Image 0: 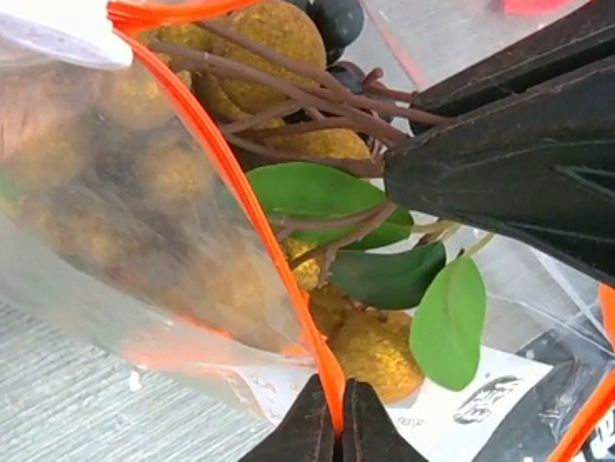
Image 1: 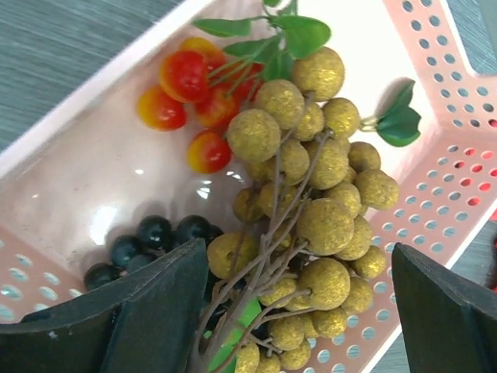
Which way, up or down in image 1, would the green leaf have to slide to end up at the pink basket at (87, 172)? Down
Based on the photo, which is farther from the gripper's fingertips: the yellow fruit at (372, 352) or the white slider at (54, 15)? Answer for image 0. The white slider
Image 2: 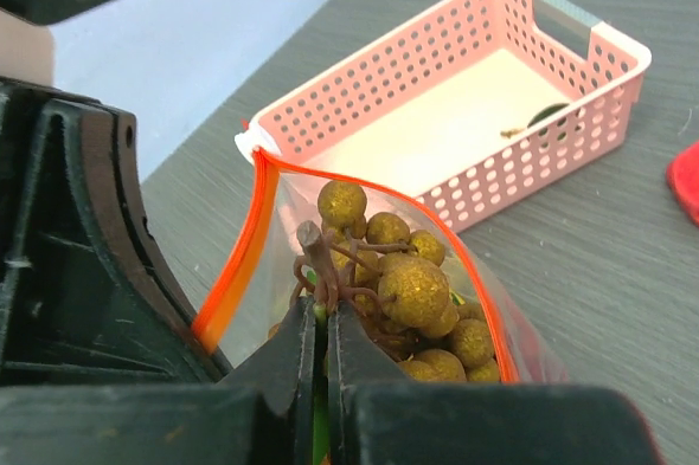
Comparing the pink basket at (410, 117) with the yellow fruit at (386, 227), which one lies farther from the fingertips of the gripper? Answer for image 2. The pink basket
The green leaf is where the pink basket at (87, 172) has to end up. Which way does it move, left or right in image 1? Right
